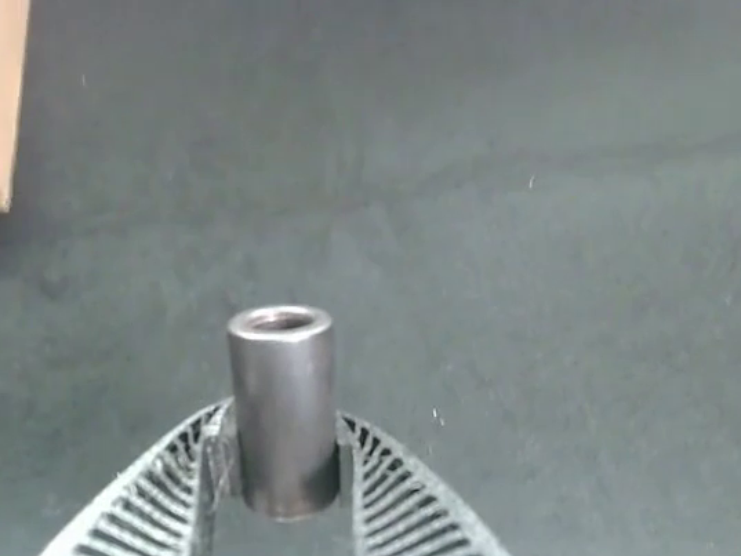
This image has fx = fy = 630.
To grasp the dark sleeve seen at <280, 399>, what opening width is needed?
The width of the dark sleeve seen at <280, 399> is 0.7 inches.
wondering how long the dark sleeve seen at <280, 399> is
Based on the photo, the length of the dark sleeve seen at <280, 399> is estimated at 1.6 inches.
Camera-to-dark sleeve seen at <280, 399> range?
The dark sleeve seen at <280, 399> lies at roughly 4.4 inches from the camera.
